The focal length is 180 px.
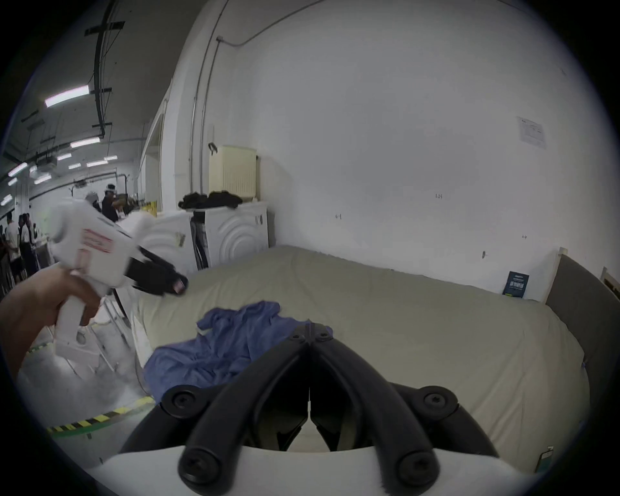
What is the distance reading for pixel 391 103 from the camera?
837mm

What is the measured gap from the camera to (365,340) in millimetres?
500

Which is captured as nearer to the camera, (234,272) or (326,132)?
(234,272)

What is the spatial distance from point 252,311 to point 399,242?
3.031 ft

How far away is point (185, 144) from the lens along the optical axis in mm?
1439

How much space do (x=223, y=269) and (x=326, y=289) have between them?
0.601 metres

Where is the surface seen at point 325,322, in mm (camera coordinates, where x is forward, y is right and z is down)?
(583, 52, 251)

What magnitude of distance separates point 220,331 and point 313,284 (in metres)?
0.472

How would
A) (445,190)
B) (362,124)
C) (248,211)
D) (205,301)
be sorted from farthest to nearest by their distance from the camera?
1. (248,211)
2. (362,124)
3. (445,190)
4. (205,301)

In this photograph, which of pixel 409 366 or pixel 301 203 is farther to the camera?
pixel 301 203

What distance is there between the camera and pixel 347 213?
1.225m

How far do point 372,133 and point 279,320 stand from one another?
1.166m

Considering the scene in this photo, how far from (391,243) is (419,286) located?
1.175 ft

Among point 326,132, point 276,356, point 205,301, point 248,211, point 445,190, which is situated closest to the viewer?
point 276,356

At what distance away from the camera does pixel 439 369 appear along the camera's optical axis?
348mm

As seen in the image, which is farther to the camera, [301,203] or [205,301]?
[301,203]

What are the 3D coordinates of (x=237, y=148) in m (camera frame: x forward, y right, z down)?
(1.316, -0.613, -0.841)

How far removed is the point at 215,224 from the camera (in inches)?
43.60

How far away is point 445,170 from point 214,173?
1.661m

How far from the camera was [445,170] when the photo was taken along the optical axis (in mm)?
790

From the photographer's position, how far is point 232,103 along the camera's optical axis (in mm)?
1650

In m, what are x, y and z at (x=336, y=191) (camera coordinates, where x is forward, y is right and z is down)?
(1.233, 0.185, -0.395)

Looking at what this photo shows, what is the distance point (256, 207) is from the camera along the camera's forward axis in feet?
4.545
